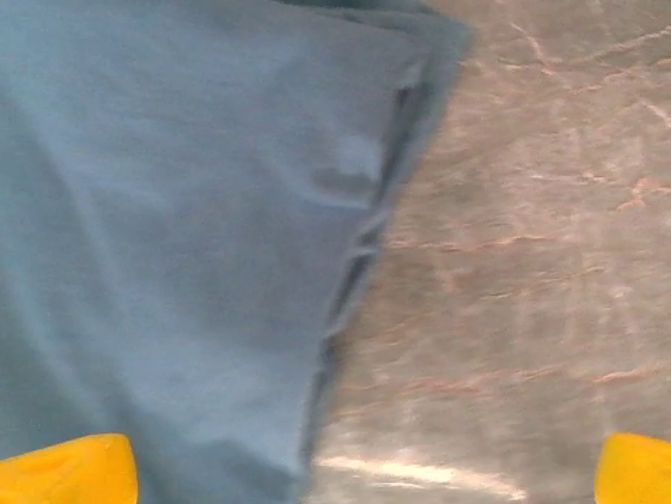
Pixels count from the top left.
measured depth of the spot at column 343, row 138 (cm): 18
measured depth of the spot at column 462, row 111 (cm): 20
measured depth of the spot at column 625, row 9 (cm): 19
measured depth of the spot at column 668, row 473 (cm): 7
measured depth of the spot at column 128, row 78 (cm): 19
